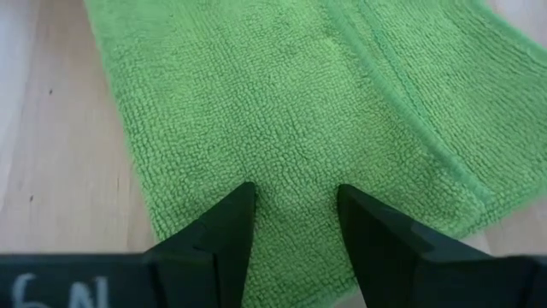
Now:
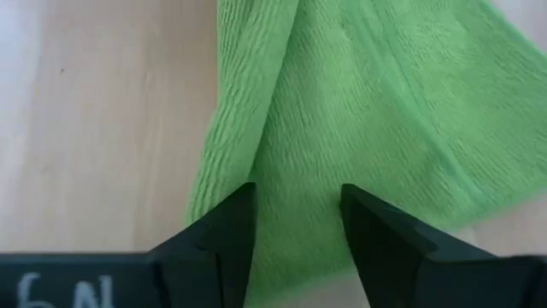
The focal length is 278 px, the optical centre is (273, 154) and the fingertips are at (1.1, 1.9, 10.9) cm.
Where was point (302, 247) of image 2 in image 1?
[303, 265]
